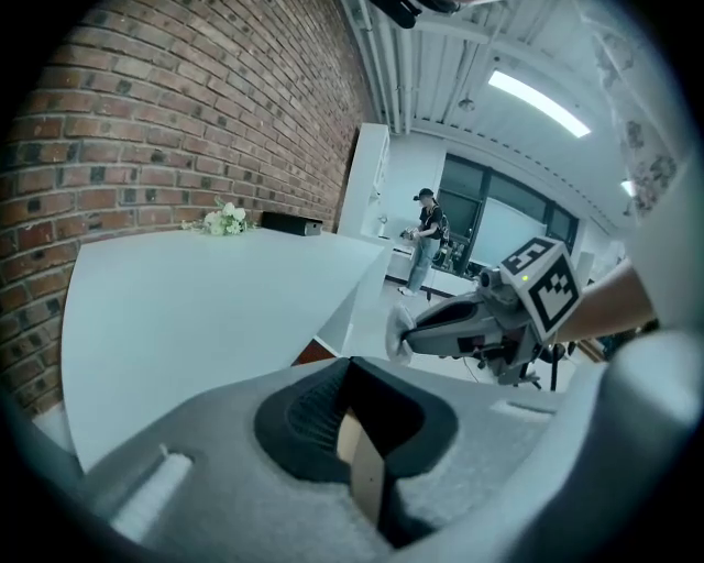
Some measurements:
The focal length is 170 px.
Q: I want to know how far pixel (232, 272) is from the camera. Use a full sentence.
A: The camera depth at pixel (232, 272) is 23 cm.
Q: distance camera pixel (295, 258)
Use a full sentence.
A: Pixel (295, 258) has a depth from the camera of 38 cm.
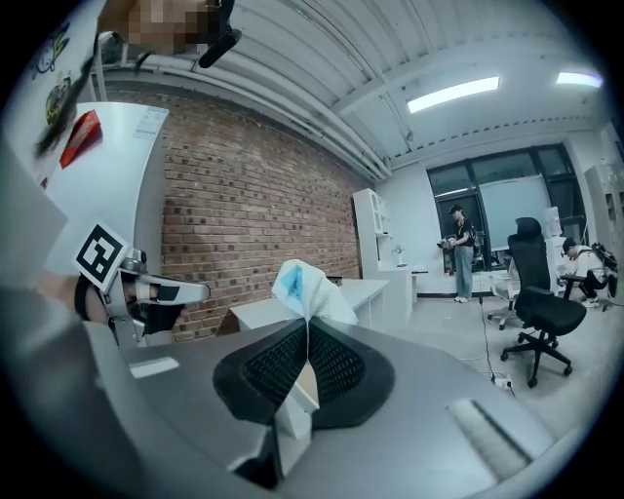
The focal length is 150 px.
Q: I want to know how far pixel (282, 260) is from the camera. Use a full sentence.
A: The camera depth at pixel (282, 260) is 120 cm.
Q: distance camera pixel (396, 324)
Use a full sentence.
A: Pixel (396, 324) has a depth from the camera of 168 cm.
